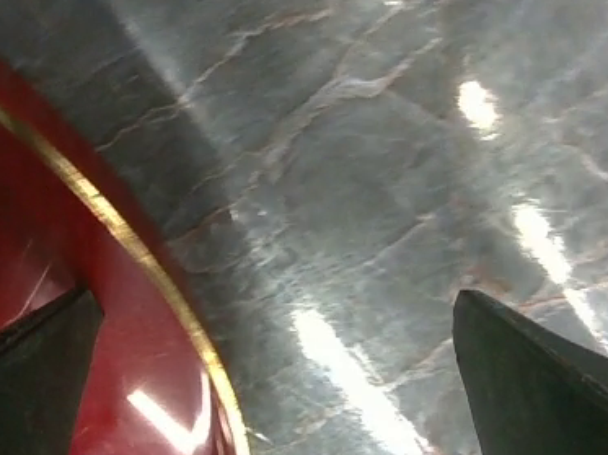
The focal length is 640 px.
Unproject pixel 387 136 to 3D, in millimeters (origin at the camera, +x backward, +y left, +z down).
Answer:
(-133, -17, -19)

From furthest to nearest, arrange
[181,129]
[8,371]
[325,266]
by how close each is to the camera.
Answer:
[325,266]
[181,129]
[8,371]

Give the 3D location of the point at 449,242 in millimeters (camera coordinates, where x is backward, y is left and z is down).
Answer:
(-150, -34, 3)

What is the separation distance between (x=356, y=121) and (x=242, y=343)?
6.8 centimetres

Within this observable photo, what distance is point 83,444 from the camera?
7.20 inches

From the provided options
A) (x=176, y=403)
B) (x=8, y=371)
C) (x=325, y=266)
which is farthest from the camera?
(x=176, y=403)

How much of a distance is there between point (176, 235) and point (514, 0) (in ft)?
0.280

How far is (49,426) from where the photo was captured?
12.0 centimetres

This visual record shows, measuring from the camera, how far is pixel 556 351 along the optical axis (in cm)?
10.3

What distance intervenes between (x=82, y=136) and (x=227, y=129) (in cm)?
3.0

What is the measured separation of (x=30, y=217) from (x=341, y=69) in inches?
2.97

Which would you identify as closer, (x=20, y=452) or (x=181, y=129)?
(x=20, y=452)

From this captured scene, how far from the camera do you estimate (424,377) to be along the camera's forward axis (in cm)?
17.6

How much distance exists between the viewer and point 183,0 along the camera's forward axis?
11.5cm

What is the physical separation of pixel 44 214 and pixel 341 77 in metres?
0.071

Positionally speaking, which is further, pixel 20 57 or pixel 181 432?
pixel 181 432

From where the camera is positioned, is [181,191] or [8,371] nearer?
[8,371]

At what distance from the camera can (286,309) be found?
0.160 meters

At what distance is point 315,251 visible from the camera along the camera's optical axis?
5.90 inches

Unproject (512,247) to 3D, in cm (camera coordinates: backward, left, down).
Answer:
(-15.2, -4.9, 0.5)

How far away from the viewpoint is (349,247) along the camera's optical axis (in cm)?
14.9

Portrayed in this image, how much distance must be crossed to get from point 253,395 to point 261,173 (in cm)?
7.1

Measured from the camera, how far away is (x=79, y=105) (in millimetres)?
125
